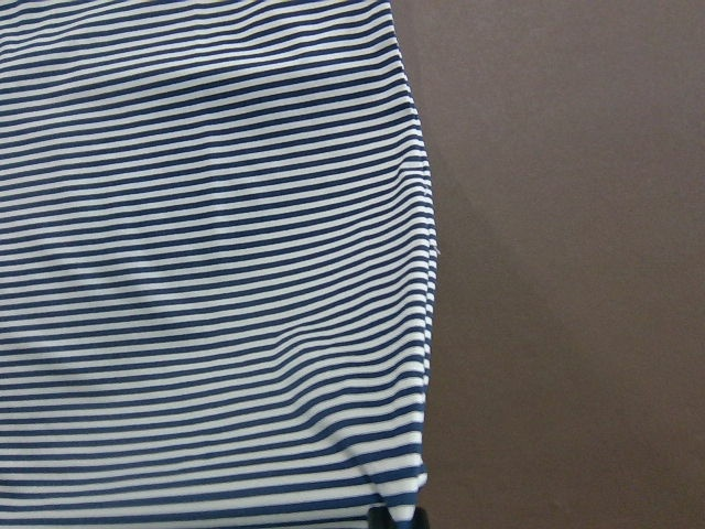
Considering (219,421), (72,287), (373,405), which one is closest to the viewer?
(373,405)

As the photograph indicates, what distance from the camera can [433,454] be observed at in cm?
23.9

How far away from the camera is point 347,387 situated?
8.41 inches

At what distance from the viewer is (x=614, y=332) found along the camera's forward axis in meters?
0.23

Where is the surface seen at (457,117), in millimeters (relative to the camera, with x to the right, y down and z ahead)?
(52, -73, 256)

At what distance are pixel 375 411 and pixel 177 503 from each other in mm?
91

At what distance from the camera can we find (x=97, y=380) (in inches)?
9.79

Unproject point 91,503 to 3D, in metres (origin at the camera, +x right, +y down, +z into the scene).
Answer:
(-0.115, 0.106, 0.223)

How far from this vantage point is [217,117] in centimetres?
27.1

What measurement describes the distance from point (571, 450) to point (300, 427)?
0.404 ft

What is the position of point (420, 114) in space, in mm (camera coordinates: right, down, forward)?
(34, -76, 259)

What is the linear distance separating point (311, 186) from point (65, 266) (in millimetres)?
132

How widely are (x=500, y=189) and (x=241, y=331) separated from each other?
0.471 ft

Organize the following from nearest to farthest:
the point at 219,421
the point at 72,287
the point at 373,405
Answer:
the point at 373,405 → the point at 219,421 → the point at 72,287

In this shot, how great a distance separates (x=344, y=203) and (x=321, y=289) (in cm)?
4.6

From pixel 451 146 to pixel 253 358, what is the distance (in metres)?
0.14

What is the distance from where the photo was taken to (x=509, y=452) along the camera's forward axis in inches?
9.22

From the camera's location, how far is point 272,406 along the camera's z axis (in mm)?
225

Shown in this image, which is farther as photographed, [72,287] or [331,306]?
[72,287]

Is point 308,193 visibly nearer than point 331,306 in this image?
No

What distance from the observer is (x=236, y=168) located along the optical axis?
0.870 feet

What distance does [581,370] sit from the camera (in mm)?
234
